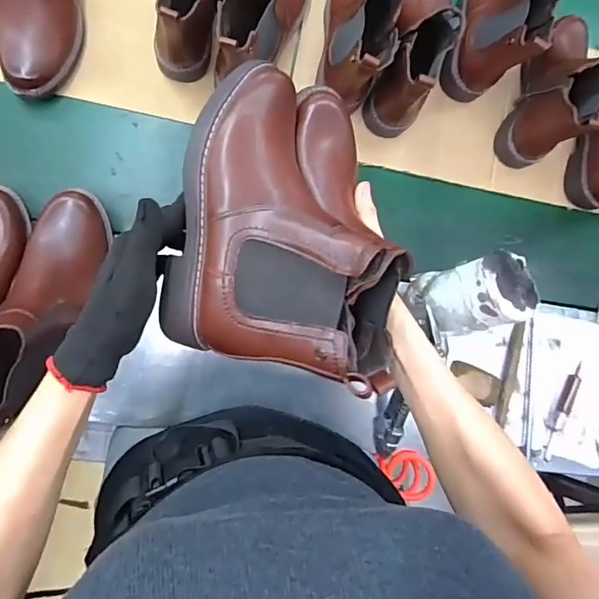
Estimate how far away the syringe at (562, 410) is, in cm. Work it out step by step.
Opposite edges: (581, 364), (543, 453)
Actual size ≈ 13.4 cm
Size in the image = √((581 − 543)² + (453 − 364)²) = 97 px
Focal length ≈ 460 px
Depth = focal length × actual size ÷ size in the image = 460 × 13.4 ÷ 97 = 63.5 cm
